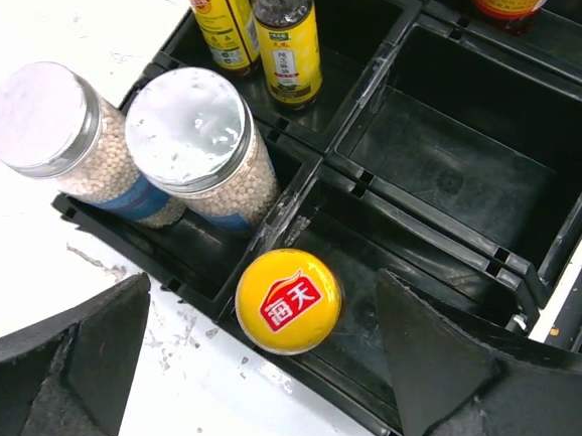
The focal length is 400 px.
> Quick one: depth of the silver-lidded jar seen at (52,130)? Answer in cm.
It's about 18.8cm away.
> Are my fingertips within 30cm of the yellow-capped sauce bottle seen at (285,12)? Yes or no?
yes
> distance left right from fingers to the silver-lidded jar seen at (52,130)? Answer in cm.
Best guess: 10.1cm left.
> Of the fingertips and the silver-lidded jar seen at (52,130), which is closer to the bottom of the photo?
The fingertips are closer to the bottom edge than the silver-lidded jar seen at (52,130).
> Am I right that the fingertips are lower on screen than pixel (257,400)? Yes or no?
No.
